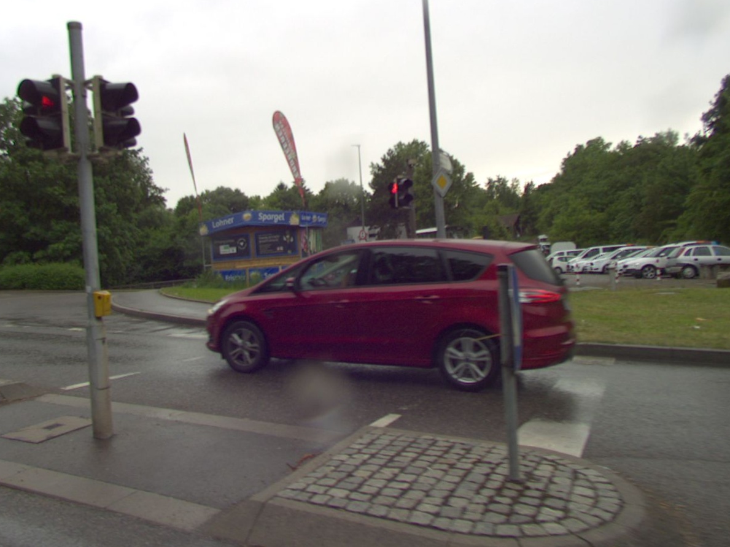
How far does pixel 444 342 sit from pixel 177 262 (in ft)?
156

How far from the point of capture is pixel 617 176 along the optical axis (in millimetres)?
71482

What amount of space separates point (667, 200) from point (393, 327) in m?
49.2

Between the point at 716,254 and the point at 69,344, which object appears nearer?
the point at 69,344

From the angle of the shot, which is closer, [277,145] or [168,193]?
[277,145]

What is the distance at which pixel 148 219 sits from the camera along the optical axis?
59.7 meters

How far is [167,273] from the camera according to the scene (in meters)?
55.2

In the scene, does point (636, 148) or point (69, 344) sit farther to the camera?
point (636, 148)

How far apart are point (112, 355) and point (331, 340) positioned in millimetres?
4279

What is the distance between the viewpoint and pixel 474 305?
21.5 ft

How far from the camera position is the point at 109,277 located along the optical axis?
4610cm

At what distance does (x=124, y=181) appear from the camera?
41493mm

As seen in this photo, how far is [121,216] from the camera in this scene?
143 feet

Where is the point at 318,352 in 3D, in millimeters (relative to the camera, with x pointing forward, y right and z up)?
(7212, -565, -900)

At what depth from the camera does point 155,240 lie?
173ft

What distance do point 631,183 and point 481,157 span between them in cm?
6228

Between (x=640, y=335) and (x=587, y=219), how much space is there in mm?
61712

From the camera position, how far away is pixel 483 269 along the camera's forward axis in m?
6.54

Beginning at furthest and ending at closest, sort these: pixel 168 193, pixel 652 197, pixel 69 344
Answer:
pixel 168 193
pixel 652 197
pixel 69 344

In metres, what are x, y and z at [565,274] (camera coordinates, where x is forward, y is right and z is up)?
(6.33, 1.96, 0.00)

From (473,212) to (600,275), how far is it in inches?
222

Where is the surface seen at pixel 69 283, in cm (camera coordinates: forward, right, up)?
(3492, -1765, -57)

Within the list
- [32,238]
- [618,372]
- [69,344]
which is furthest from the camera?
[32,238]
